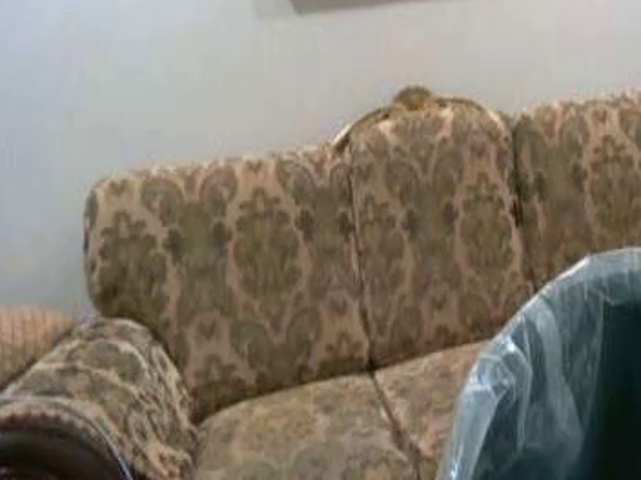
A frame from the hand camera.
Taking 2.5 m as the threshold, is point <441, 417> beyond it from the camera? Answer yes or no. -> No.
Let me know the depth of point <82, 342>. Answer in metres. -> 1.5 m.
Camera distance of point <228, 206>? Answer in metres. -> 1.8 m.
